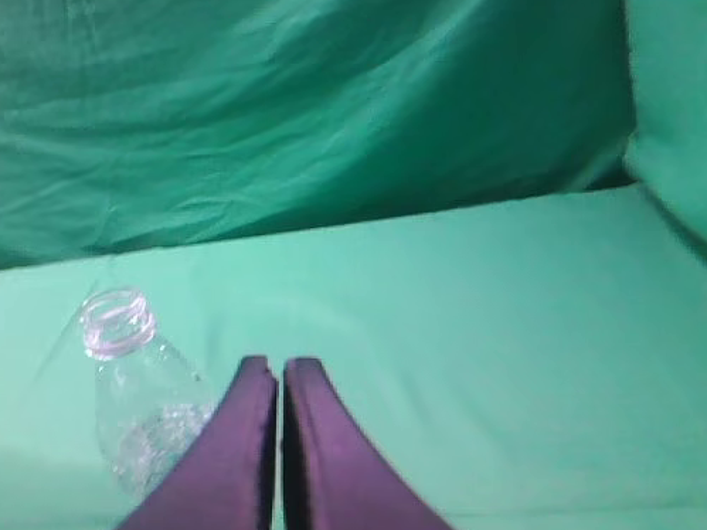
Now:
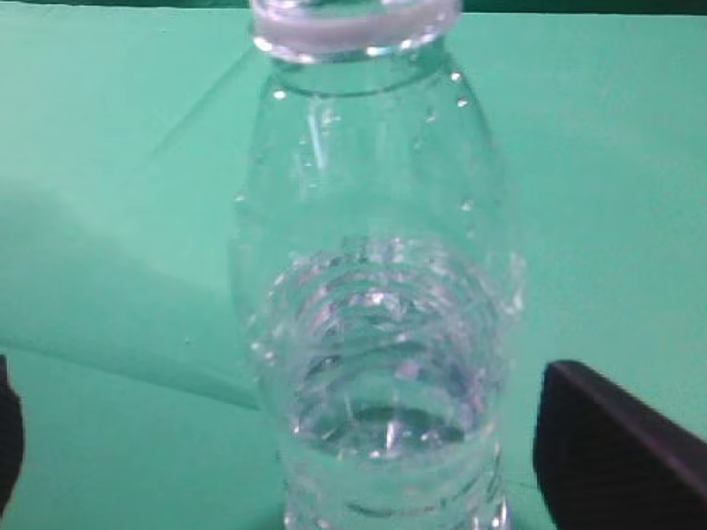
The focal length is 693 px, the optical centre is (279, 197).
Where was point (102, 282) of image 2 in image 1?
[15, 479]
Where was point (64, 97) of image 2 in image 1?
out of view
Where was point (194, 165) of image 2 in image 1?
[63, 384]
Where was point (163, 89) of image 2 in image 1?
[28, 334]
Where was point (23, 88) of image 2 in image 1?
out of view
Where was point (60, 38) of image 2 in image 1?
out of view
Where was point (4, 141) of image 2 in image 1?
out of view
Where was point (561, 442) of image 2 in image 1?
on the gripper
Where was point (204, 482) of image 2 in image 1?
out of view
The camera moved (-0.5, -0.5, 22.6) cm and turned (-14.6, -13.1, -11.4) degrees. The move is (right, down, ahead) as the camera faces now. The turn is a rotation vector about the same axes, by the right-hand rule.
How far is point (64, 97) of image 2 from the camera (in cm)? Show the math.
In image 1: out of view, so can't triangulate
Depth by eye: about 49.5 cm
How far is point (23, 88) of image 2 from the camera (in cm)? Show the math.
In image 1: out of view, so can't triangulate
Depth by eye: about 51.4 cm
